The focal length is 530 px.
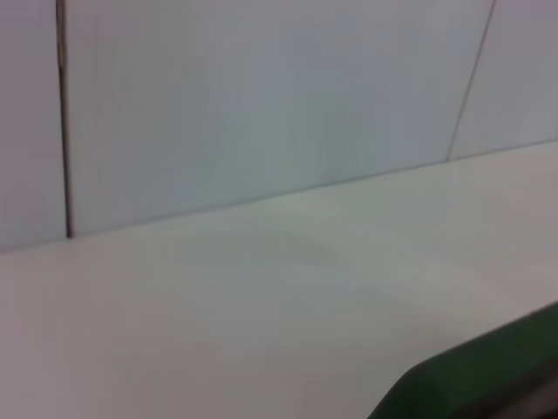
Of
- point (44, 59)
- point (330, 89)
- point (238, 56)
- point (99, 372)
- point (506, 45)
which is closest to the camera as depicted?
point (99, 372)

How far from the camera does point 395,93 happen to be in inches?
18.08

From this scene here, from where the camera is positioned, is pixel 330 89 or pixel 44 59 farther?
pixel 330 89

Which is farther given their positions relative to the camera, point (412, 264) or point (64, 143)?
point (412, 264)

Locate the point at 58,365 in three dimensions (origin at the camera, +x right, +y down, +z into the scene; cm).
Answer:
(-9.8, 7.0, 24.5)

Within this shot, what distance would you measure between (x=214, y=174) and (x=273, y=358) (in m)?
0.160

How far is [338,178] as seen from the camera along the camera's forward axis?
1.525 feet

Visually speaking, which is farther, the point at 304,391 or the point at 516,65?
the point at 516,65

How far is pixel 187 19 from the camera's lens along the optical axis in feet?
1.049

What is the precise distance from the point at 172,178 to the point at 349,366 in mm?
175

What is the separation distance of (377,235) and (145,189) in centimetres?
17.2

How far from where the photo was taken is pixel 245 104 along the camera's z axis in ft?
1.221

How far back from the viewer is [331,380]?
260mm

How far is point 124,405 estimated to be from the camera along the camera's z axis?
0.231 meters

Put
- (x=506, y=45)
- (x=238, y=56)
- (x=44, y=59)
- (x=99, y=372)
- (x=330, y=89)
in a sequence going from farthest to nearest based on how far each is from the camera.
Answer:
(x=506, y=45)
(x=330, y=89)
(x=238, y=56)
(x=44, y=59)
(x=99, y=372)

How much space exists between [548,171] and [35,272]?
1.707 ft

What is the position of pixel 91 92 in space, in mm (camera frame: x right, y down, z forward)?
(-105, -68, 307)

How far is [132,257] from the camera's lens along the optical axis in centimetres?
33.0

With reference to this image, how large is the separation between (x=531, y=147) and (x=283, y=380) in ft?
1.720

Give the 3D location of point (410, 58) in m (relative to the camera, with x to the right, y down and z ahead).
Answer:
(0.115, -0.130, 0.451)

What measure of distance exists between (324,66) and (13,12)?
21.3 centimetres

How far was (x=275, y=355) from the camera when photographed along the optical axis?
0.270 metres

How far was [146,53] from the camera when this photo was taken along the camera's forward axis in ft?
1.032
